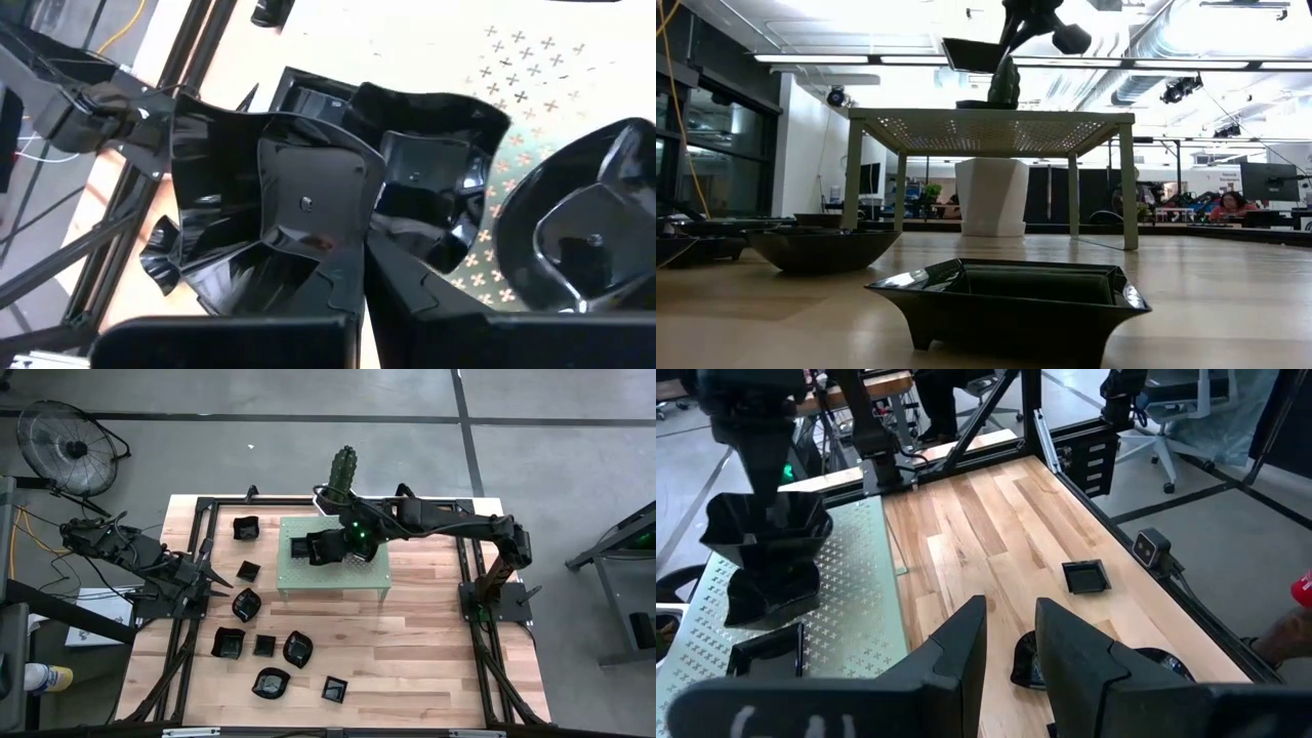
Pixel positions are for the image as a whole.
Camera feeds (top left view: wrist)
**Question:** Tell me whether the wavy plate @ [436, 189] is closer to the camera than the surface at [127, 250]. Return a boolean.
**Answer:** true

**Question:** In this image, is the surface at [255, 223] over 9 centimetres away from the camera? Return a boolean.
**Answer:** true

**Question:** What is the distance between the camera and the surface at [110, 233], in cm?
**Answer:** 51

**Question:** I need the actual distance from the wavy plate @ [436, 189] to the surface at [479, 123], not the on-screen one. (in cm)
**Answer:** 4

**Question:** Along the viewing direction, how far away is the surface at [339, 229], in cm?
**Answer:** 12

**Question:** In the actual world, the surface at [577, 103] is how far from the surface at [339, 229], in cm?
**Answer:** 15

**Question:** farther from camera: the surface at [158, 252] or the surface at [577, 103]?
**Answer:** surface at [158, 252]

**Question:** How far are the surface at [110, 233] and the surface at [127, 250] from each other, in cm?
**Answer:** 5

